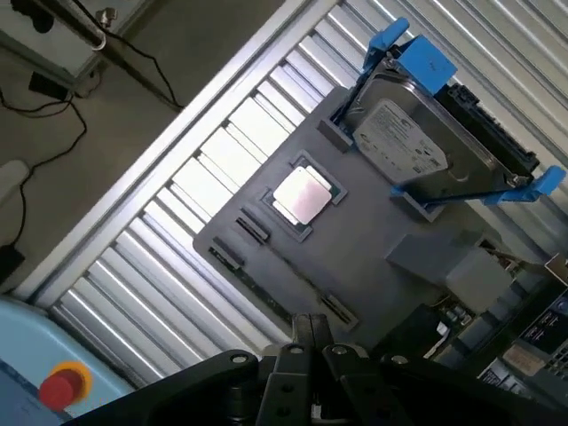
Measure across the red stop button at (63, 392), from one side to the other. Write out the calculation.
True span: about 2.8 cm
Opposite edges: (51, 375), (71, 403)
Apparent span = sqrt((71 - 51)^2 + (403 - 375)^2) = 34 px
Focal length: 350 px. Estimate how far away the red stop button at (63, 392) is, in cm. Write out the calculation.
Distance from the camera = focal length * true span / apparent span = 350 * 2.8 / 34 = 28.8 cm
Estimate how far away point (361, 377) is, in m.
0.089
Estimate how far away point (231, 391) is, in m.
0.095
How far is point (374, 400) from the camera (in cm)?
7.8
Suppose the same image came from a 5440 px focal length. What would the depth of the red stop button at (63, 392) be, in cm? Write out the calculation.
Distance from the camera = focal length * true span / apparent span = 5440 * 2.8 / 34 = 448.0 cm
